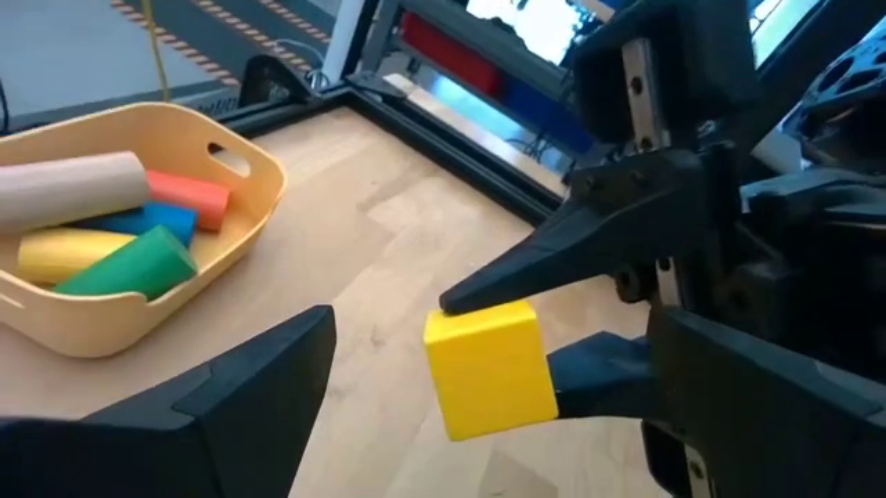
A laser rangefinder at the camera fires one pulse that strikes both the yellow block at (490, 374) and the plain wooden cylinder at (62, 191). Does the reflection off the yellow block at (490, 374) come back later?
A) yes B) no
B) no
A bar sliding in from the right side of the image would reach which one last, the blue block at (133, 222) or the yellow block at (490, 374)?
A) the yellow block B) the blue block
B) the blue block
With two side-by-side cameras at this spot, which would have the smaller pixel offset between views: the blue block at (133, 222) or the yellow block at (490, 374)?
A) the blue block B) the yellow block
A) the blue block
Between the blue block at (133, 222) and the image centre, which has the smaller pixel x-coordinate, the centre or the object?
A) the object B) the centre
A) the object
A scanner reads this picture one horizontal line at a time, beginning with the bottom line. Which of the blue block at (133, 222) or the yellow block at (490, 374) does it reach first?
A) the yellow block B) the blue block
A) the yellow block
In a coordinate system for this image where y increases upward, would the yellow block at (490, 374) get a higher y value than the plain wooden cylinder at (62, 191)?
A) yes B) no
B) no
